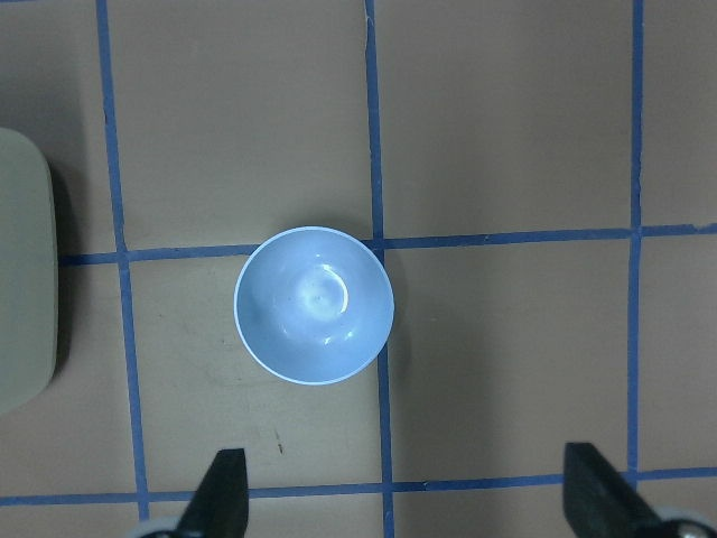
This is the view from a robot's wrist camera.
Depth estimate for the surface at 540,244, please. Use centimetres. 48.6 cm
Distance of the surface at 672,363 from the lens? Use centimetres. 49.6 cm
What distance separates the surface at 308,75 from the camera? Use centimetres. 47.2 cm
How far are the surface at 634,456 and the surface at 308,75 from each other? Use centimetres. 47.8 cm
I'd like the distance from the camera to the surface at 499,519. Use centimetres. 51.3 cm
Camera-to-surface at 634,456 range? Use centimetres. 50.6 cm
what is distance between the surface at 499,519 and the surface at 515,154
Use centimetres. 35.5 cm
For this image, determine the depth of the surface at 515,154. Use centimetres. 47.8 cm
